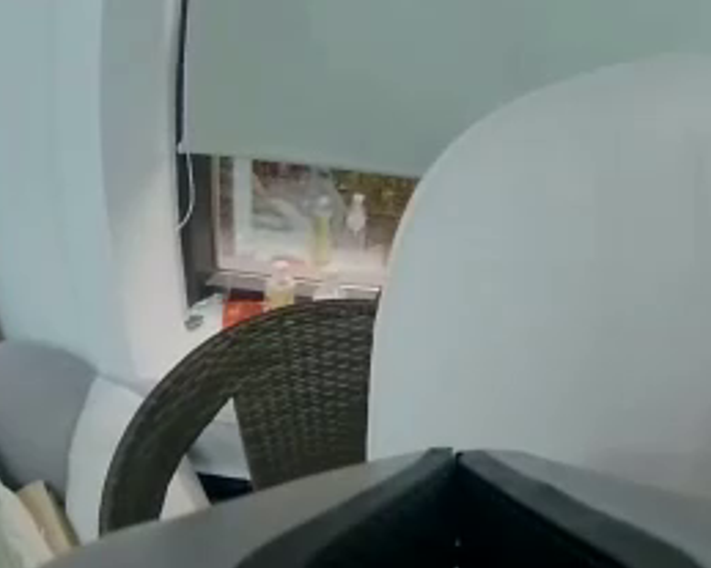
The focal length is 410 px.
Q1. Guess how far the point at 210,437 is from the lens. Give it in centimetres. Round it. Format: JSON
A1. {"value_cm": 89}

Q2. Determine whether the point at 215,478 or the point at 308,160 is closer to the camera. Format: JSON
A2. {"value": "point at 308,160"}

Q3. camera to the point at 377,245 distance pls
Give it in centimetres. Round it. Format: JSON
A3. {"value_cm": 130}

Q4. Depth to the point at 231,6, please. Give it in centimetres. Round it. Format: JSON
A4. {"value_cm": 68}

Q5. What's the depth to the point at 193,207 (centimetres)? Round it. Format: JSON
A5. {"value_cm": 95}

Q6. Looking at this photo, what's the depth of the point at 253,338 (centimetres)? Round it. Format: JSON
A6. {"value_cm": 52}

